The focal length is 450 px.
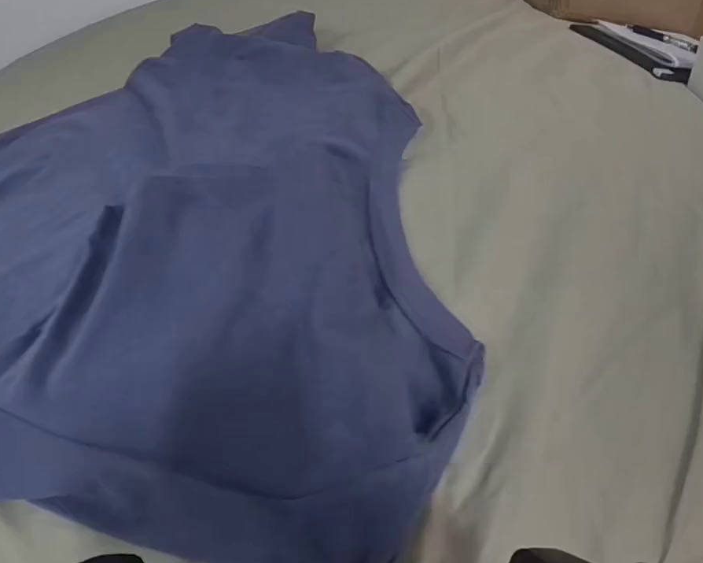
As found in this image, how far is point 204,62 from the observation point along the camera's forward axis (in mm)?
378

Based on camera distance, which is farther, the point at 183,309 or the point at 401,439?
the point at 183,309

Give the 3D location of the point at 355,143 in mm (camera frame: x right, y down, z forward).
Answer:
(4, -91, 289)

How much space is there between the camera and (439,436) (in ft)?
0.524

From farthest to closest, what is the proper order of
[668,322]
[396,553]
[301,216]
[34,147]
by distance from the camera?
[34,147], [301,216], [668,322], [396,553]

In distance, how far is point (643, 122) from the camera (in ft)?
1.043

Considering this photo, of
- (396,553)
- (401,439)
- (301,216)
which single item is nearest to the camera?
(396,553)

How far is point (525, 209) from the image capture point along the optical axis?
9.64 inches

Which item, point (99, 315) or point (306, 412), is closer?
point (306, 412)

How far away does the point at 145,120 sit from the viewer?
0.349 meters

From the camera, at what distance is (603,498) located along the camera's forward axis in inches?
5.44

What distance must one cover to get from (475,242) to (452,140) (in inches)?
3.98

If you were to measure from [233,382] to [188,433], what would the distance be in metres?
0.029

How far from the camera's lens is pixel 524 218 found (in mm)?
239

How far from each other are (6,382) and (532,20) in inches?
25.77

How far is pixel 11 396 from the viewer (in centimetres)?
17.8

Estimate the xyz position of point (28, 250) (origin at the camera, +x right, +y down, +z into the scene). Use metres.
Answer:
(-0.225, -0.032, 0.263)

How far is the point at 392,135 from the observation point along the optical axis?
0.978ft

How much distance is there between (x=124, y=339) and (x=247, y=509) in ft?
0.340

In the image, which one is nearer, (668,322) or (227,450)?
(227,450)

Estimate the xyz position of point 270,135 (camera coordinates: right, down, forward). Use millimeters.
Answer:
(-55, -103, 301)

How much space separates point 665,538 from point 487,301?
128mm

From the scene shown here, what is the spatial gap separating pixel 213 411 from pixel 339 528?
0.070 meters
